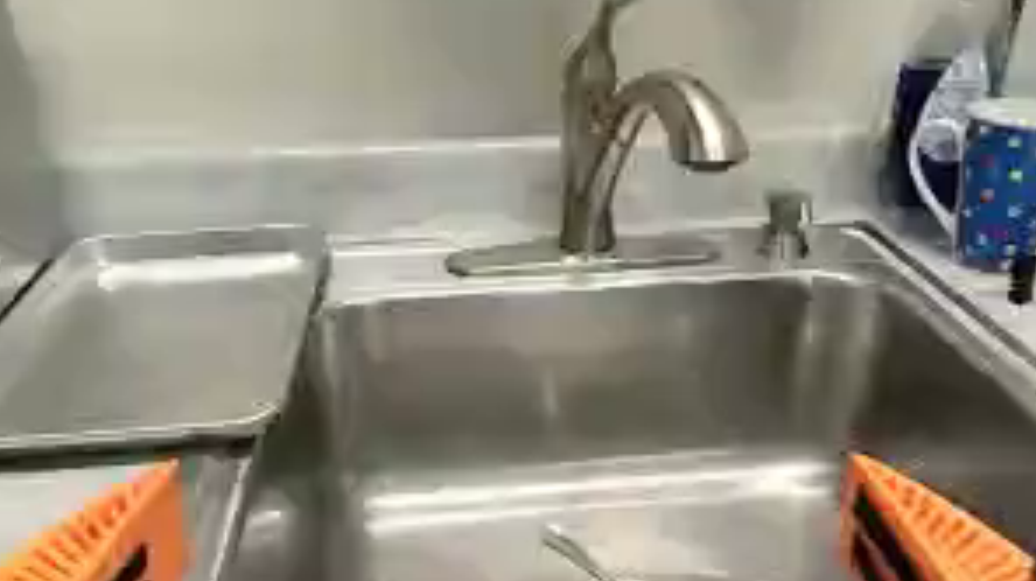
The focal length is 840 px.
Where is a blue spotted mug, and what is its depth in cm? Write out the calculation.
Location: (1016, 145)
Opposite edges: (957, 255), (1009, 99)
Size in the image = √((1009 - 957)² + (255 - 99)²) = 164 px
Actual size ≈ 14.6 cm
Distance from the camera = focal length · actual size / size in the image = 840 · 14.6 / 164 = 74.8 cm
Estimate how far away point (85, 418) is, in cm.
58.6
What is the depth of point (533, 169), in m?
0.845
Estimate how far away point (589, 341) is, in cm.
78.0
